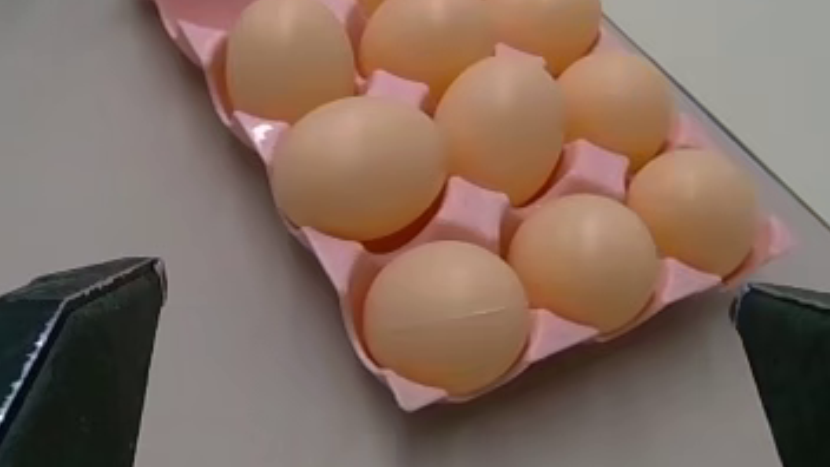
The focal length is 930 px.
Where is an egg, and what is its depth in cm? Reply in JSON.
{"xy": [446, 321], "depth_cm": 22.6}
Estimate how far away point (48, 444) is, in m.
0.068
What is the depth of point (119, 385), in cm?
8.7
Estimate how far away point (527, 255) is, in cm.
25.1
